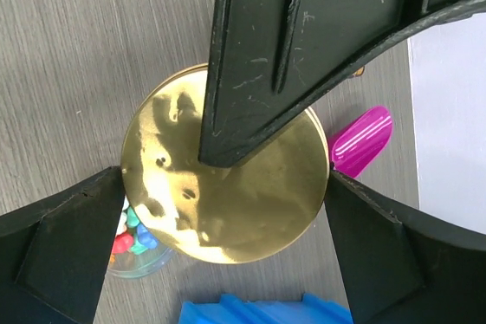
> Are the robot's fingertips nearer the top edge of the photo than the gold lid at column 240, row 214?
Yes
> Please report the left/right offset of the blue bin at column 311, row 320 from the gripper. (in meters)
Right by 0.096 meters
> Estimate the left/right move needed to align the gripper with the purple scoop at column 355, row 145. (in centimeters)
Right by 16.5 centimeters
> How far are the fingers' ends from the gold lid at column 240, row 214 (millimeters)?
20 millimeters
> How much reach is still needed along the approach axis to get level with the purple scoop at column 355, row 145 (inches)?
7.5 inches
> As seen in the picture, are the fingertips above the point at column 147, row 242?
Yes
